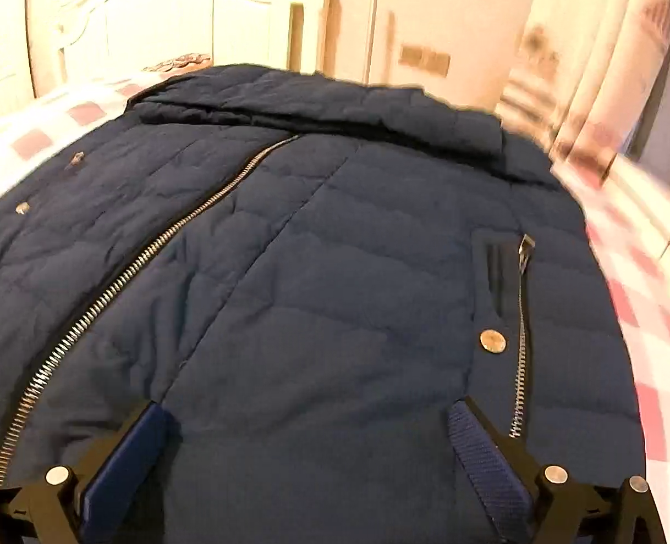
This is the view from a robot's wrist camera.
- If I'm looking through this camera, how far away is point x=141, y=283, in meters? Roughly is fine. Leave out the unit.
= 0.13
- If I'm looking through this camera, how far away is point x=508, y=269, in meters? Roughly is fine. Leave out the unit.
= 0.18
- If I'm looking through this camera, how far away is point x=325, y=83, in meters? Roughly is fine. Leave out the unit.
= 0.34
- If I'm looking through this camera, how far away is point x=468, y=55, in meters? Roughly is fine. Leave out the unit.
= 0.92
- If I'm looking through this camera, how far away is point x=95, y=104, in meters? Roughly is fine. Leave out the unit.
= 0.39
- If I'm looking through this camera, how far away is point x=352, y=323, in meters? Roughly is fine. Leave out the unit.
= 0.13
